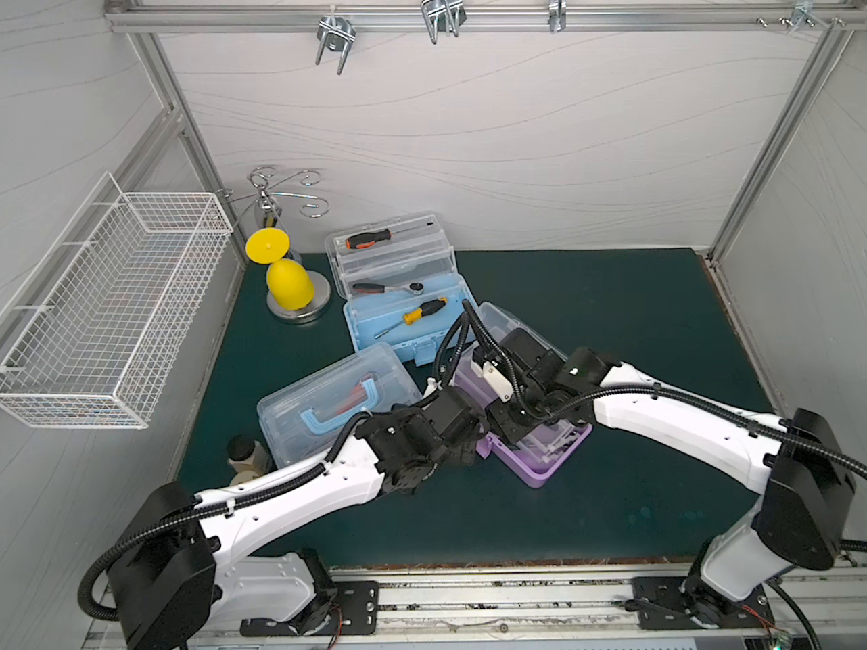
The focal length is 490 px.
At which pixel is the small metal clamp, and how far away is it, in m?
(557, 17), 0.796 m
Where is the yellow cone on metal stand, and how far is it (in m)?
(294, 292), 0.964 m
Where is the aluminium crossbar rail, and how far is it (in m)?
(493, 15), 0.805 m
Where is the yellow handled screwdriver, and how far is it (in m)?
(426, 308), 1.090 m
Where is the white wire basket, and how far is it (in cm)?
(97, 329), 69.8 cm
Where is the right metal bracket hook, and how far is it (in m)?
(803, 10), 0.786 m
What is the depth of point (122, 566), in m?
0.437
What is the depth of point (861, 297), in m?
0.837
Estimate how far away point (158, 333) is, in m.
0.630
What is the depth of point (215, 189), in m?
1.072
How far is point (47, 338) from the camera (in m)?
0.629
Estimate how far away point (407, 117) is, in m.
0.978
